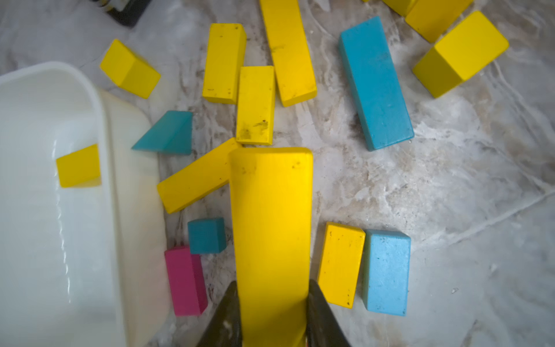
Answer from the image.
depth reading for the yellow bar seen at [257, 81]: 16.8 cm
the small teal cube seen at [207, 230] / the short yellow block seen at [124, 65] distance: 15.7 cm
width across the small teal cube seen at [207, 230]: 3.2 cm
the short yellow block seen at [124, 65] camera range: 17.4 cm
